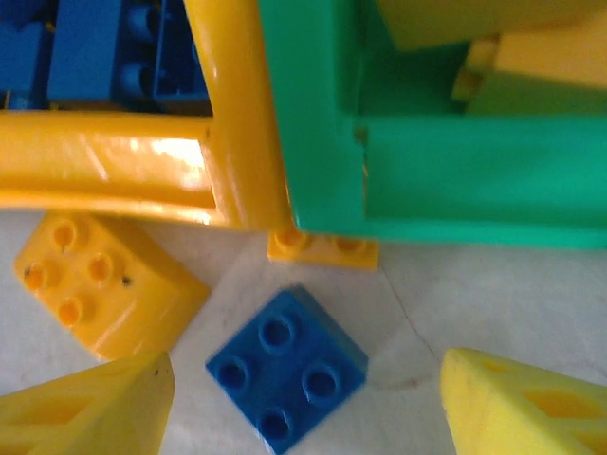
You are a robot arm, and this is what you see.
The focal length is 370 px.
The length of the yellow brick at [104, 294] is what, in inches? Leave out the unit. 2.3
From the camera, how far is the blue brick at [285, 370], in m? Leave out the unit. 0.094
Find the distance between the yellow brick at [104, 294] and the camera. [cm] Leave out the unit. 10.9
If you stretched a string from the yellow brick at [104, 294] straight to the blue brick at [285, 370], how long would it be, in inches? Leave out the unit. 2.3
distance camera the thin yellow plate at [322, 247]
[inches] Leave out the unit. 4.1
